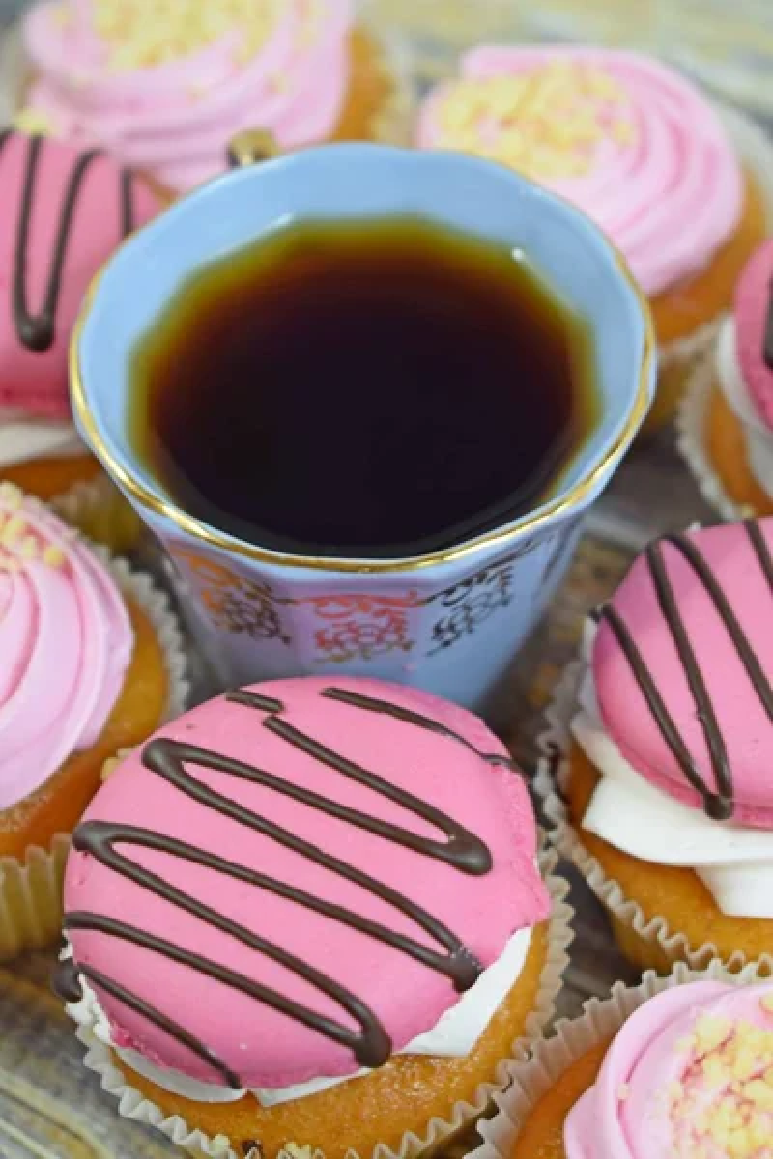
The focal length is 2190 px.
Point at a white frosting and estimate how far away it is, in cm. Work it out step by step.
Location: (433, 1040)
Opposite edges: (128, 1063), (499, 1005)
Size in the image = √((499 - 128)² + (1063 - 1005)²) = 376 px
Physical size ≈ 4.8 cm
Depth = focal length · physical size / size in the image = 2190 · 4.8 / 376 = 28.0 cm
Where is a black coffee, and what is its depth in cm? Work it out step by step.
Location: (364, 389)
Opposite edges: (136, 404), (592, 377)
Size in the image = √((592 - 136)² + (404 - 377)²) = 457 px
Physical size ≈ 6.5 cm
Depth = focal length · physical size / size in the image = 2190 · 6.5 / 457 = 31.1 cm
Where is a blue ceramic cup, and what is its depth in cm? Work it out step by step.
Location: (368, 597)
Opposite edges: (350, 145), (391, 678)
Size in the image = √((391 - 350)² + (678 - 145)²) = 535 px
Physical size ≈ 7.3 cm
Depth = focal length · physical size / size in the image = 2190 · 7.3 / 535 = 29.9 cm
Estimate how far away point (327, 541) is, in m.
0.30
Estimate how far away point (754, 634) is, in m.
0.29
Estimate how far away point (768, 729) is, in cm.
28.6
